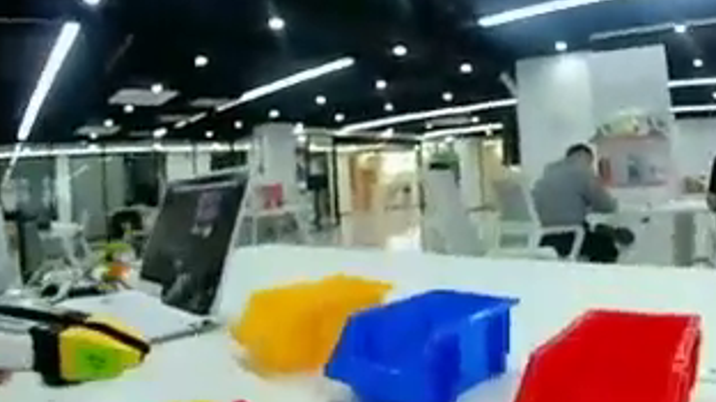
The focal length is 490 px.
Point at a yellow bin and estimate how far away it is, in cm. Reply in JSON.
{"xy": [290, 329], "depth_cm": 51.9}
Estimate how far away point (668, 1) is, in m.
3.600
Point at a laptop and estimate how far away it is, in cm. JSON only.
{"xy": [187, 249], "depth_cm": 81.1}
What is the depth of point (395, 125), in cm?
520.8
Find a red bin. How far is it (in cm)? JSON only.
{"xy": [604, 389], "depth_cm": 38.8}
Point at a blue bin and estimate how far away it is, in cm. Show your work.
Location: (395, 343)
Opposite edges: (339, 340), (505, 363)
Apparent size = √((505 - 339)² + (363 - 340)²) = 168 px
Actual size ≈ 17.0 cm
Depth = focal length × actual size / apparent size = 490 × 17.0 / 168 = 49.6 cm
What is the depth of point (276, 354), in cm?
51.6
